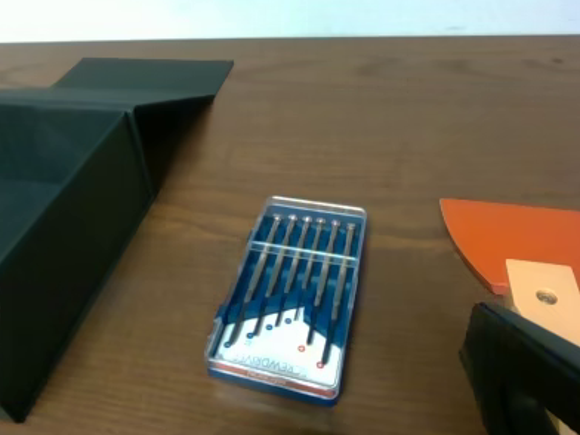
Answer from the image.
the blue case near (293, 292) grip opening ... 7 cm
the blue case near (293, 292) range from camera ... 29 cm
